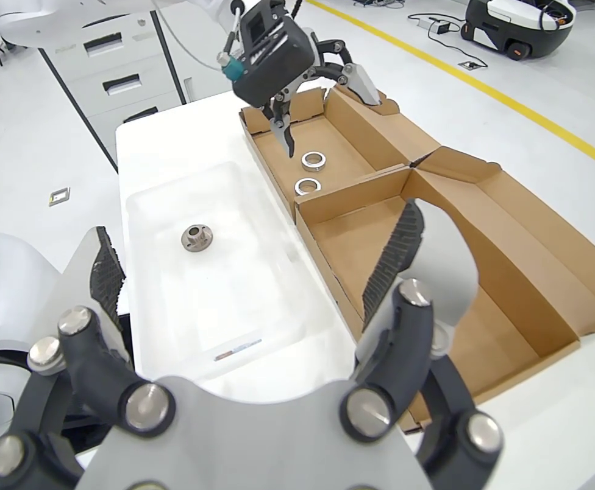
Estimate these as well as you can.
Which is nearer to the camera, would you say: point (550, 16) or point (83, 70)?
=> Point (83, 70).
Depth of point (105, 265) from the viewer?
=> Roughly 94mm.
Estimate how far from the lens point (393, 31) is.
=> Roughly 2496mm.
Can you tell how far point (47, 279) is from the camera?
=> Roughly 414mm.
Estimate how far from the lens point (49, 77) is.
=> Roughly 2425mm.
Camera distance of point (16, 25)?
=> Roughly 263mm.
